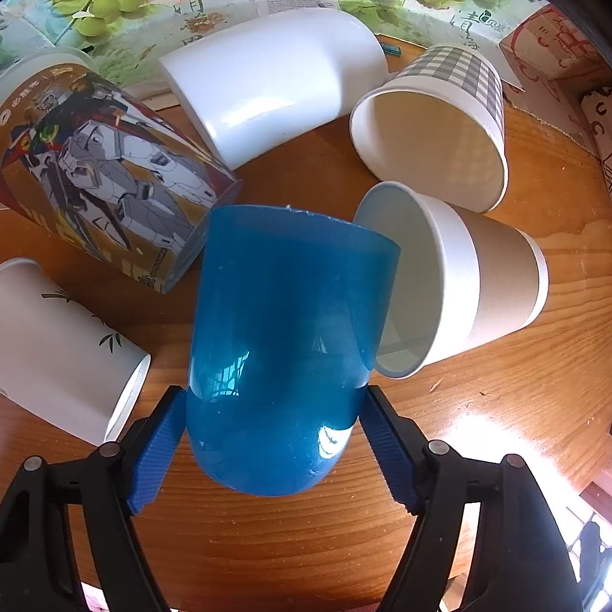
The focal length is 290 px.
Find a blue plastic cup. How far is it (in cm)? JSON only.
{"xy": [294, 296], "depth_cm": 7.3}
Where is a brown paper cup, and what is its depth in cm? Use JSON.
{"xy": [59, 147], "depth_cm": 6.4}
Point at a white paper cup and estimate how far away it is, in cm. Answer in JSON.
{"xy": [28, 341], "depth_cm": 8.7}
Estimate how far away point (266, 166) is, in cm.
13.2
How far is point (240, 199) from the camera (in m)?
0.13
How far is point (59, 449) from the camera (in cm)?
15.6
